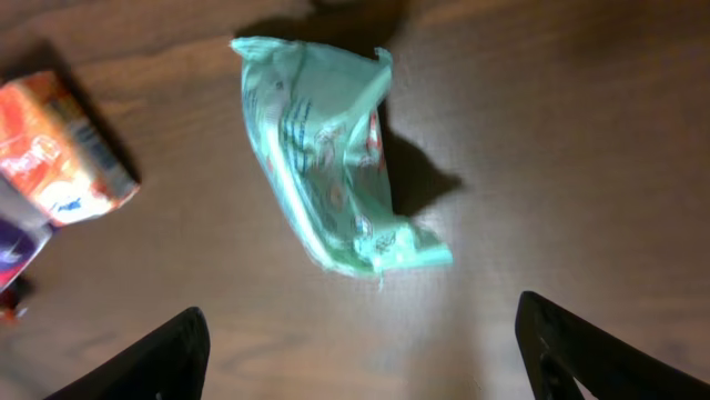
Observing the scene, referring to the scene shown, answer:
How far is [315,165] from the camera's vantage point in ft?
0.429

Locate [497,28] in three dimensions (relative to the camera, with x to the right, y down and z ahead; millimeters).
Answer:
(53, -62, 130)

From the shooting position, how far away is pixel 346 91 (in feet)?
0.425

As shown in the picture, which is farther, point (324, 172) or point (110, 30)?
point (110, 30)

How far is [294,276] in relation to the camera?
0.228 meters

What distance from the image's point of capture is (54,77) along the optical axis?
18.4 cm

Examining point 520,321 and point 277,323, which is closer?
point 520,321

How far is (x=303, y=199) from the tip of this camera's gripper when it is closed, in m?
0.052

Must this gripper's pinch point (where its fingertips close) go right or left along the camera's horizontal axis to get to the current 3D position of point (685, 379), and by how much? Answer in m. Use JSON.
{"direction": "right", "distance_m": 0.053}

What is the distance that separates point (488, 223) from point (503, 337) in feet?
0.273

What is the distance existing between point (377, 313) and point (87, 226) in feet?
0.692

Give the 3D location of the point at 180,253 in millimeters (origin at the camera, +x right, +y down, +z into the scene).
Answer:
(-116, 37, 243)

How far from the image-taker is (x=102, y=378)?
6.1cm

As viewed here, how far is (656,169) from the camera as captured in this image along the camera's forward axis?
0.469 feet

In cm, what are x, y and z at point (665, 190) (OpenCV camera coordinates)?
(12.9, -0.3, 14.6)

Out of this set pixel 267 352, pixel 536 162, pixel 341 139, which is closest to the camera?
pixel 341 139

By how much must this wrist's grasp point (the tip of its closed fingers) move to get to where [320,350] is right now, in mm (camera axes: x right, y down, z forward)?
(-23, 77, 170)

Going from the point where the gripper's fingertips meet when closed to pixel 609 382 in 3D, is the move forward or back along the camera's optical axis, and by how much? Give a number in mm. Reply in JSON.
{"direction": "back", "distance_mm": 31}

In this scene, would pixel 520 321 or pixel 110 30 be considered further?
pixel 110 30

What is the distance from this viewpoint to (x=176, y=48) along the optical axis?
16.4cm

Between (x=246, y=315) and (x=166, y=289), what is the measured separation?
65 millimetres

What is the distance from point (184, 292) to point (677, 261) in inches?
11.58

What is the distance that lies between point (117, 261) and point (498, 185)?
0.878 ft

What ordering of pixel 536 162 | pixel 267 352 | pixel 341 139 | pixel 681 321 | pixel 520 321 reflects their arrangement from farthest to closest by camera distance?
1. pixel 267 352
2. pixel 681 321
3. pixel 536 162
4. pixel 341 139
5. pixel 520 321

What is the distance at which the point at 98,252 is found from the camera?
26.5 centimetres

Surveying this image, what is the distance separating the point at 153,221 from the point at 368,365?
178 mm

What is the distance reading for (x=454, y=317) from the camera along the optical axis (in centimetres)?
21.4
